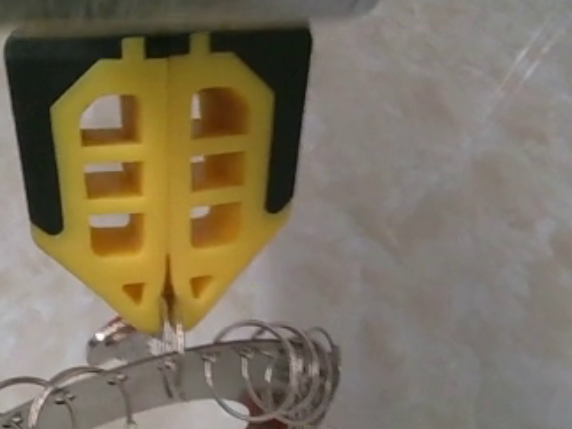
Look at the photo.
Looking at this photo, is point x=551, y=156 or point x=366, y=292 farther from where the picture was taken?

That would be point x=551, y=156.

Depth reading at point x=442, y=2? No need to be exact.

About 63 cm.

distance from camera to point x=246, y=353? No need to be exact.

I'd say 15 cm.

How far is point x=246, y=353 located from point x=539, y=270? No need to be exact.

Estimated: 36 cm.

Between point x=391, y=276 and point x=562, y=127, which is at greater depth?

Point x=562, y=127 is further.

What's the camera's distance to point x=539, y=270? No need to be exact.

About 46 cm from the camera.

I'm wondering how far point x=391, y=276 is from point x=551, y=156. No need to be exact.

roughly 20 cm

